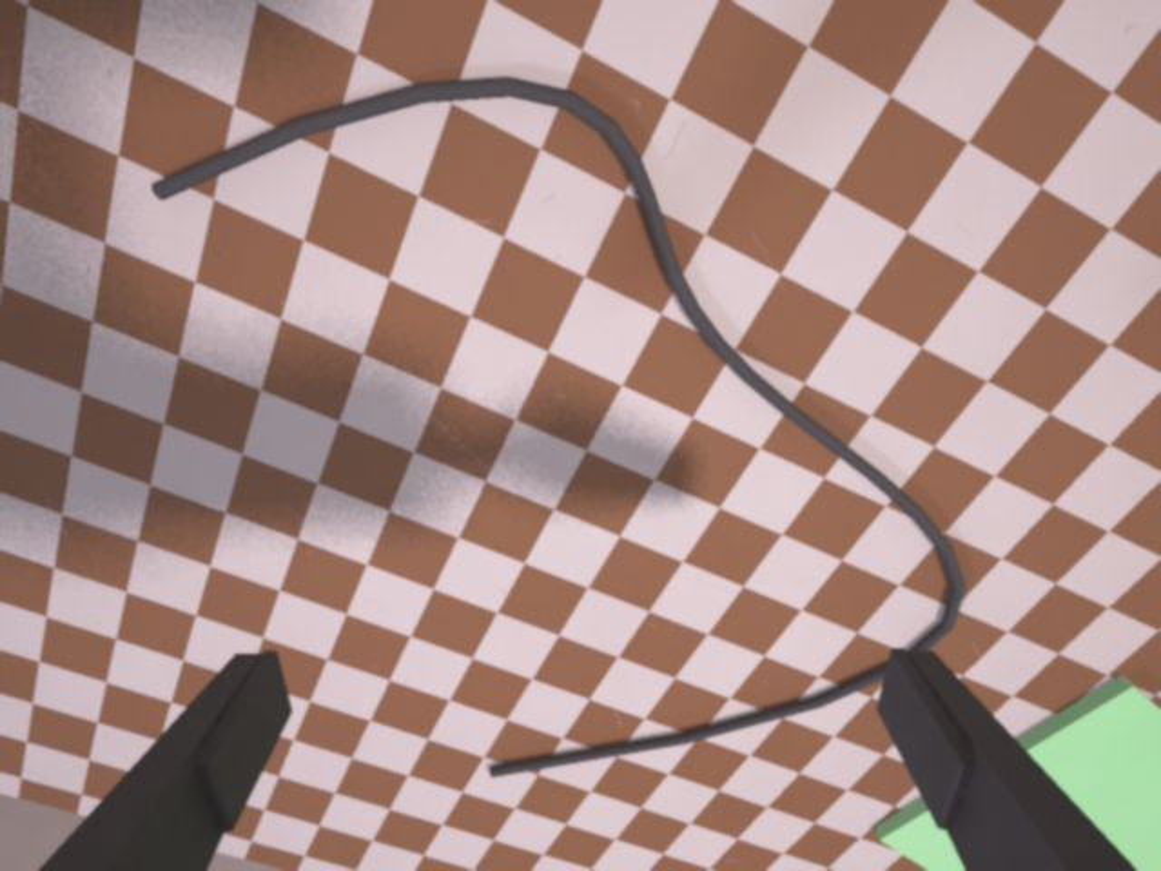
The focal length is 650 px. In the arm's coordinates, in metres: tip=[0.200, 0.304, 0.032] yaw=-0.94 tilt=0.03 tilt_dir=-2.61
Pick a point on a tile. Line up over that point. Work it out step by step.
Tile: at (1089, 764)
Going straight down, the gripper lands at: (583, 493)
Offset right in the image ~ 0.160 m
Offset up in the image ~ -0.098 m
Image right, in the arm's axes = (cos(yaw), sin(yaw)) = (cos(-0.94), sin(-0.94)) = (0.590, -0.808)
Image up, in the arm's axes = (-sin(yaw), cos(yaw)) = (0.808, 0.590)
Move = offset right * image right + offset up * image up = 0.160 * (0.590, -0.808) + (-0.098) * (0.808, 0.590) = (0.015, -0.187) m
New position = tip + move = (0.200, 0.304) + (0.015, -0.187) = (0.215, 0.117) m
Distance to move = sqrt(0.015**2 + (-0.187)**2) = 0.188 m
Lined up before moving (within 0.02 m)? 0.188 >= 0.02, so no
